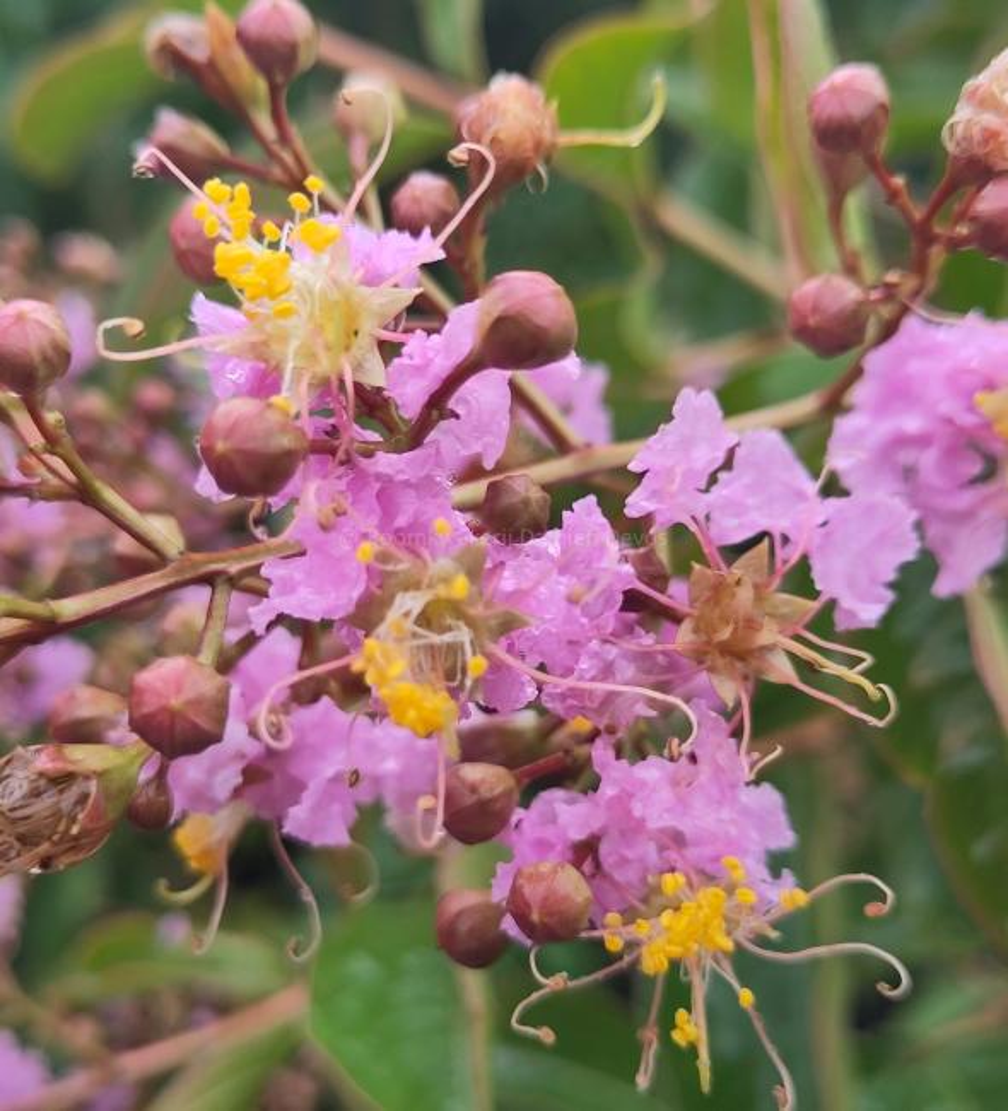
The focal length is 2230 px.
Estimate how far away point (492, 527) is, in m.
0.161
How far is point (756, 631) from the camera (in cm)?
16.5
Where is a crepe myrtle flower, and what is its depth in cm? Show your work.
Position in the image: (667, 889)
Edges: (513, 831), (909, 981)
Size in the image = √((909 - 513)² + (981 - 831)²) = 423 px
True size ≈ 3.1 cm
Distance = focal length × true size / size in the image = 2230 × 3.1 / 423 = 16.3 cm
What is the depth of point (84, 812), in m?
0.152
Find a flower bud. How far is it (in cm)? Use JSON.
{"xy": [511, 127], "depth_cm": 17.4}
